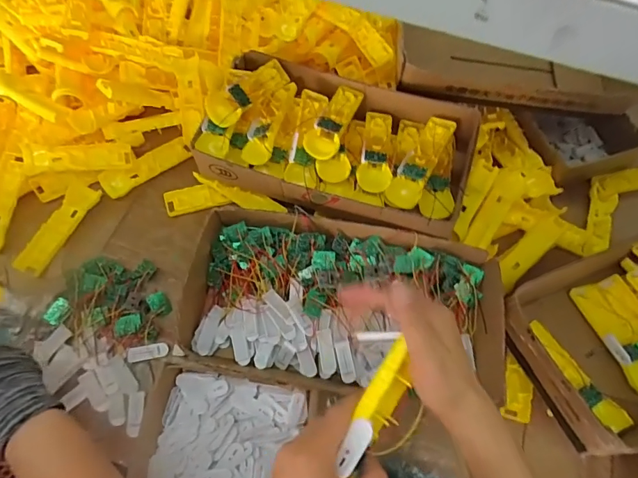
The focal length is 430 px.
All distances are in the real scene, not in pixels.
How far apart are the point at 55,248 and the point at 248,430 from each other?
0.399m

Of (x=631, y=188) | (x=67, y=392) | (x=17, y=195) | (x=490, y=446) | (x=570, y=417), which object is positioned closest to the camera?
(x=490, y=446)

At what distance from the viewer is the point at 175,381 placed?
1.915 feet

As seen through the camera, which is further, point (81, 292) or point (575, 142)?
point (575, 142)

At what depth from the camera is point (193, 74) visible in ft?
2.451

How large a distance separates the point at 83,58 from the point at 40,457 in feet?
2.007

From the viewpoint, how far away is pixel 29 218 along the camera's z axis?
676 millimetres

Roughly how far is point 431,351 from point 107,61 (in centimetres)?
72.2

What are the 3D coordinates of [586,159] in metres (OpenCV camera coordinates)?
(0.481, -0.143, 0.767)

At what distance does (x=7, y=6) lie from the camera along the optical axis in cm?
76.2

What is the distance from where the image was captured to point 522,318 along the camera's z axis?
0.557m

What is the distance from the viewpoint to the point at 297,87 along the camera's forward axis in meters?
0.706

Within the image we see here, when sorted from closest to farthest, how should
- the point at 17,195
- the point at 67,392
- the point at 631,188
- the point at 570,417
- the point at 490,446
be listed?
the point at 490,446 → the point at 570,417 → the point at 67,392 → the point at 17,195 → the point at 631,188

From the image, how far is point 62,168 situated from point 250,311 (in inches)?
15.05

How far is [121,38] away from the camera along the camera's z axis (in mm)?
755

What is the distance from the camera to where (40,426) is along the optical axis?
0.407 meters

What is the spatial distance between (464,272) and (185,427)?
43.8 centimetres

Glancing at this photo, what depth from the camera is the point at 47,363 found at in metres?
0.595

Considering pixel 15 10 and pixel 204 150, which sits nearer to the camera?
pixel 204 150

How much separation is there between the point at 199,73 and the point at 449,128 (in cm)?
43.5

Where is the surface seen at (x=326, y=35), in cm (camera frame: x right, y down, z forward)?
(1.4, -38.0, 79.7)

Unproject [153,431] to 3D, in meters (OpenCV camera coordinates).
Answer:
(-0.207, 0.242, 0.534)

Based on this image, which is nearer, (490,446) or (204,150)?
(490,446)
